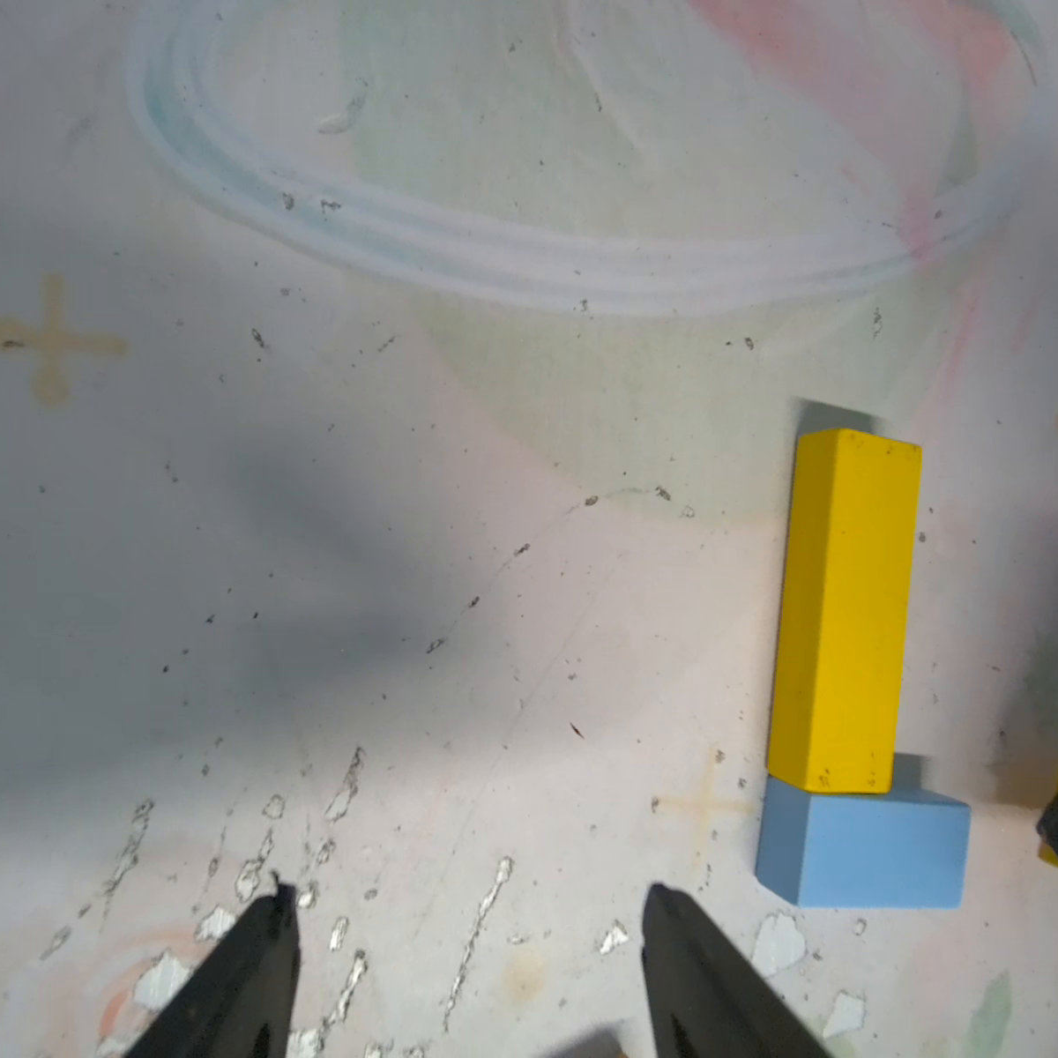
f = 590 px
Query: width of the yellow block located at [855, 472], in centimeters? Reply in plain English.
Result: The breadth of the yellow block located at [855, 472] is about 3.3 centimeters.
